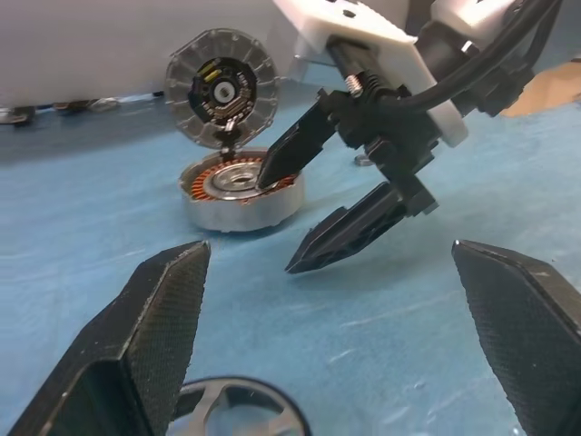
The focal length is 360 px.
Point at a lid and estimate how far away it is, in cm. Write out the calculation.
Pixel: (221, 76)
Endpoints: (221, 29), (221, 146)
Span in pixels = 146 - 29 = 117 px
Physical span ≈ 8.4 cm
Distance from the camera = focal length * physical span / span in pixels = 360 * 8.4 / 117 = 25.8 cm
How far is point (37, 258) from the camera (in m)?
0.250
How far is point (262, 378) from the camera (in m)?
0.156
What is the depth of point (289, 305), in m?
0.191
